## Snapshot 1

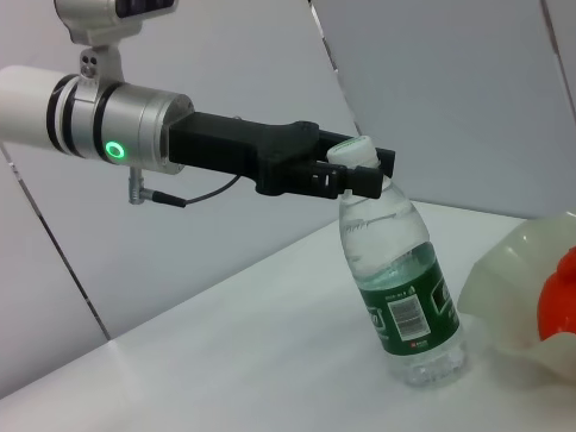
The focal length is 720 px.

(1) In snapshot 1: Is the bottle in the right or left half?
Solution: right
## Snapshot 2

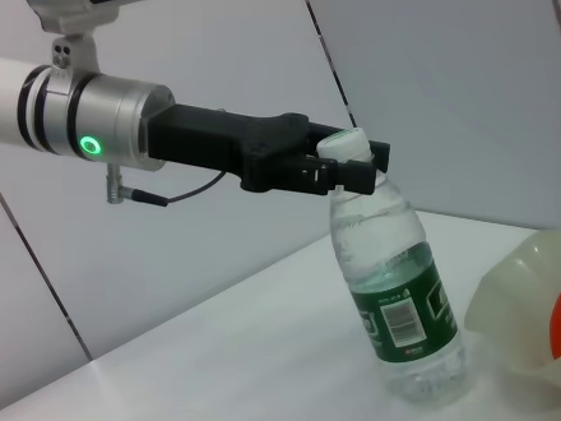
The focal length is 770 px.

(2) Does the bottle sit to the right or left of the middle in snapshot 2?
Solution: right
